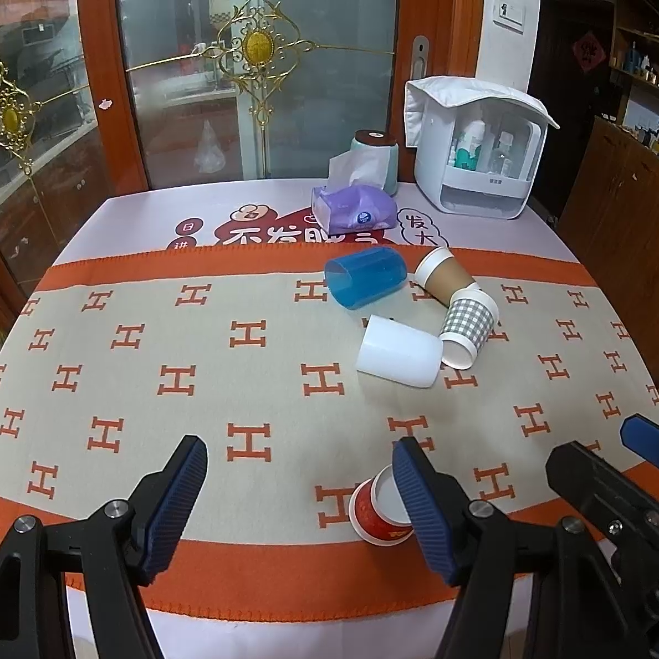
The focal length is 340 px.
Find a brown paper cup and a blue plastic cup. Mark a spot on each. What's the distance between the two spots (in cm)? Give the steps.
Brown paper cup: pixel (440, 274), depth ≈ 45.0 cm
Blue plastic cup: pixel (363, 276), depth ≈ 44.4 cm
Gap across the image ≈ 11.6 cm
Depth gap = 45.0 − 44.4 = 0.6 cm
Total distance = √(gap across the image² + depth gap²) = √(11.6² + 0.6²) = 11.6 cm
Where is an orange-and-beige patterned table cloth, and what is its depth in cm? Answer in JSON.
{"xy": [228, 343], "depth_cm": 43.6}
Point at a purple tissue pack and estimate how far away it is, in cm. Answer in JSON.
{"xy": [354, 208], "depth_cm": 56.7}
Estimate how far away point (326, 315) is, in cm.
46.9
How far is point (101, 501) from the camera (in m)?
0.301
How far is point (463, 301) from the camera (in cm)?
40.3
